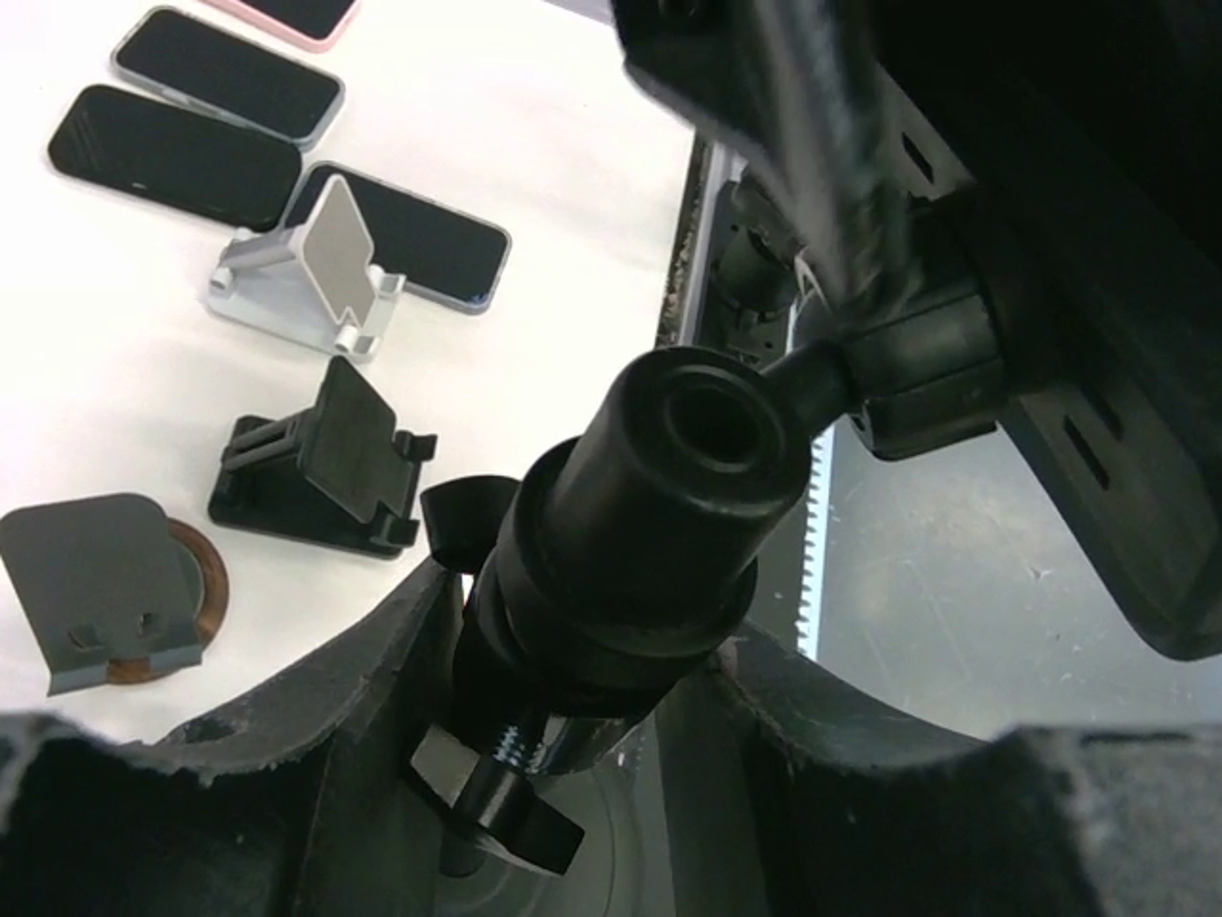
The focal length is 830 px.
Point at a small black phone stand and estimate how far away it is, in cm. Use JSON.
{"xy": [321, 467], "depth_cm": 40.3}
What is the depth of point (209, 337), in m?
0.519
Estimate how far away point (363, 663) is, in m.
0.092
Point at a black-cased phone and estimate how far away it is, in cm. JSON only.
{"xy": [440, 247], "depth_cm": 58.1}
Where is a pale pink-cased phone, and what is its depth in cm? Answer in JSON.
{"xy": [298, 37], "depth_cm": 62.5}
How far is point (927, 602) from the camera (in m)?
0.572
